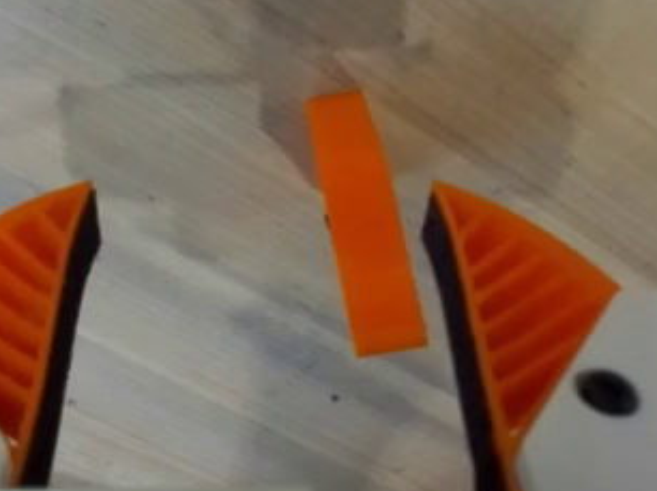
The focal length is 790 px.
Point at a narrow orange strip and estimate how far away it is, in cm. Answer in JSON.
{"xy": [363, 228], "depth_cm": 21.8}
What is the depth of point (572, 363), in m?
0.123
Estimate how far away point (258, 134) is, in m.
0.280
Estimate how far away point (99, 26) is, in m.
0.260
